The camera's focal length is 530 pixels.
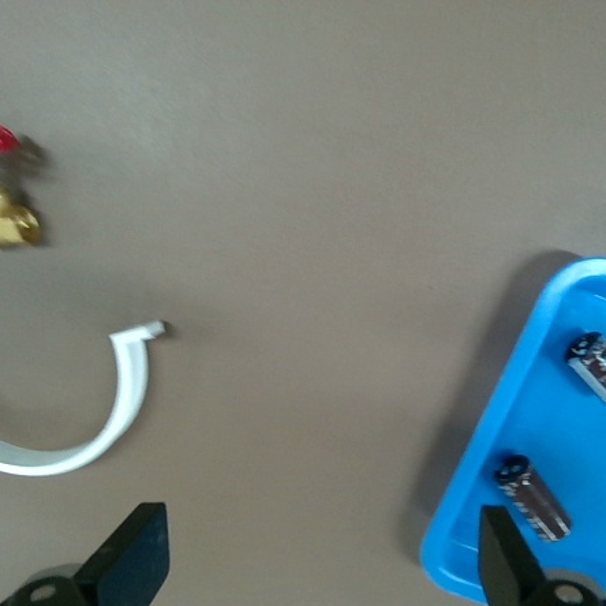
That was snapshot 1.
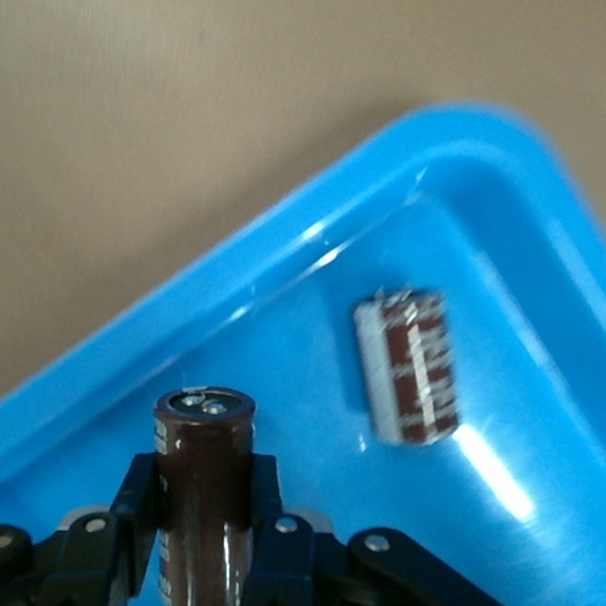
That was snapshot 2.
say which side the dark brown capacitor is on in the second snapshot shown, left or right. right
